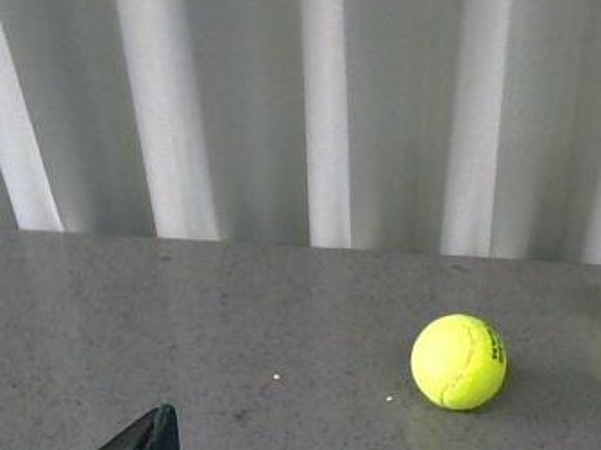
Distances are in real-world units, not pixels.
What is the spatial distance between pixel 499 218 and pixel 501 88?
0.428ft

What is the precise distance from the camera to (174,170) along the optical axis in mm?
701

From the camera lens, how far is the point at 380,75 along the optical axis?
631 mm

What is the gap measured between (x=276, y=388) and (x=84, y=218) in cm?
33.5

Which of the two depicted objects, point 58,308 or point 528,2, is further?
point 58,308

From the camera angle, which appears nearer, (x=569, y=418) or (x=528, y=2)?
(x=569, y=418)

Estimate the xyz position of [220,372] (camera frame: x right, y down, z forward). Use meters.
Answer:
(-0.059, 0.111, 0.541)

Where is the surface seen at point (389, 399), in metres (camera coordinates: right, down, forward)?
(0.064, 0.126, 0.506)

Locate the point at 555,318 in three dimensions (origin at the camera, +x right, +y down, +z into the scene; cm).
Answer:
(22.2, 8.1, 59.8)

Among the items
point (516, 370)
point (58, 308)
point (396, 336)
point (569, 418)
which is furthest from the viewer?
point (58, 308)

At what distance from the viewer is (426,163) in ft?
2.207

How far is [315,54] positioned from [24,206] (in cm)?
34.1

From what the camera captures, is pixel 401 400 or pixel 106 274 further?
pixel 106 274

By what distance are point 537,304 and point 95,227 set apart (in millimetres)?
454

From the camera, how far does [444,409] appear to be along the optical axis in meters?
0.493

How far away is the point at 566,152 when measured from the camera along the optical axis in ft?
2.112

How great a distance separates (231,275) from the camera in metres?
0.673

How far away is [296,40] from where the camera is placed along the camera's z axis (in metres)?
0.634

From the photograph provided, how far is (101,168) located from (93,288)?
14.6 centimetres

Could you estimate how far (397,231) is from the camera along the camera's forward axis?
716mm

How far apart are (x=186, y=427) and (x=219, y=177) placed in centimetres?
28.6

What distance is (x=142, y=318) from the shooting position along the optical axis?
2.001 ft

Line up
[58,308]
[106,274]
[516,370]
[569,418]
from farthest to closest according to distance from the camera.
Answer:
[106,274] > [58,308] > [516,370] > [569,418]
